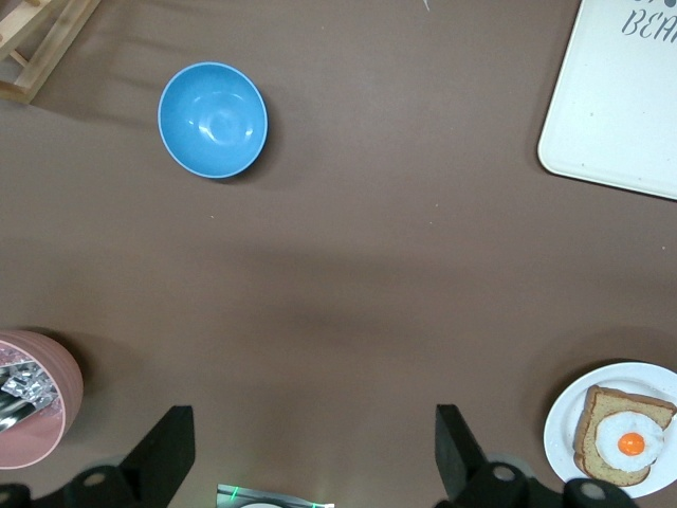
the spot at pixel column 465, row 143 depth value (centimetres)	54
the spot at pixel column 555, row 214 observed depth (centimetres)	56
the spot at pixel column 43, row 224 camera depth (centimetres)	59
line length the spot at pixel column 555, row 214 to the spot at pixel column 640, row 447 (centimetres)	36
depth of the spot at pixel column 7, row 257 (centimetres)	60
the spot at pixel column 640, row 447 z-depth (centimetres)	58
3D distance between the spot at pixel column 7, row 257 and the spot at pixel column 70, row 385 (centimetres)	22
